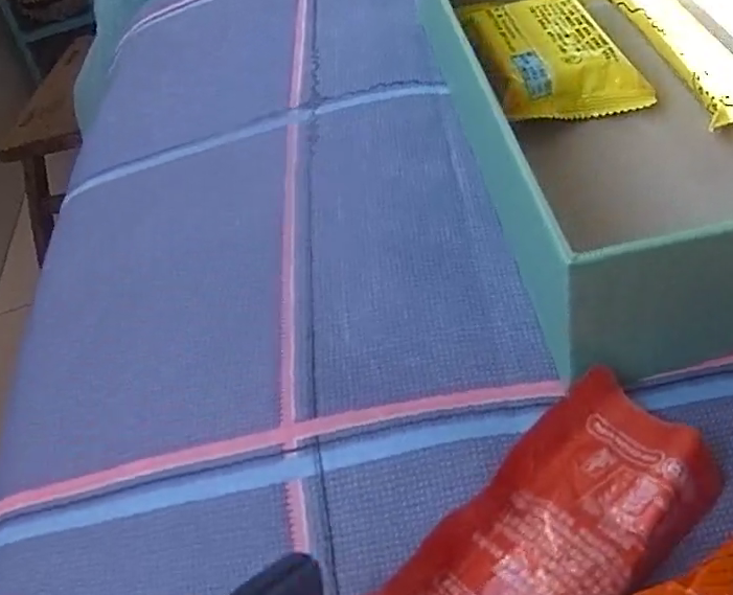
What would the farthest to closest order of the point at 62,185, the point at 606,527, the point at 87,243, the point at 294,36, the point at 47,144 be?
the point at 62,185, the point at 47,144, the point at 294,36, the point at 87,243, the point at 606,527

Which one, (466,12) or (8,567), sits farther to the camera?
(466,12)

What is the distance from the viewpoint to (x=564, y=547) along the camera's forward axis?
0.18 metres

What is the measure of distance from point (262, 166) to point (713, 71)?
186 mm

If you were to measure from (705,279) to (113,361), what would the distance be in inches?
7.87

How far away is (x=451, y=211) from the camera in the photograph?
0.912 feet

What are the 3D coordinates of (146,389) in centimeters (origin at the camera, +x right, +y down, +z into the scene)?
(-7.6, 3.0, 25.8)

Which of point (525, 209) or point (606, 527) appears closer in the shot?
point (606, 527)

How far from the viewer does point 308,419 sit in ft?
0.76

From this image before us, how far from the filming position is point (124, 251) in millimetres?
311

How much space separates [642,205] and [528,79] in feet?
0.23

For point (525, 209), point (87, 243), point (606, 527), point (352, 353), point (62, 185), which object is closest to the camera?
point (606, 527)

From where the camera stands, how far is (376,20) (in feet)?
1.27

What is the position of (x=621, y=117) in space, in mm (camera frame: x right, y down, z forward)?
(99, -74, 294)

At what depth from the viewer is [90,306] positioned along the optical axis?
0.29 meters

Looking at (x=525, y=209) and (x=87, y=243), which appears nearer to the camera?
(x=525, y=209)

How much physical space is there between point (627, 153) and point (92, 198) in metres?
0.23

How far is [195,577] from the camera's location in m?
0.21

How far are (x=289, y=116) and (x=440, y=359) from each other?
15.7cm

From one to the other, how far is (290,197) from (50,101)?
0.83 m

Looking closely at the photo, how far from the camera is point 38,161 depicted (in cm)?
99.8

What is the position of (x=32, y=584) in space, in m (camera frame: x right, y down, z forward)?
(-0.111, 0.086, 0.221)

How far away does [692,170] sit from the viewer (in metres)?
0.27
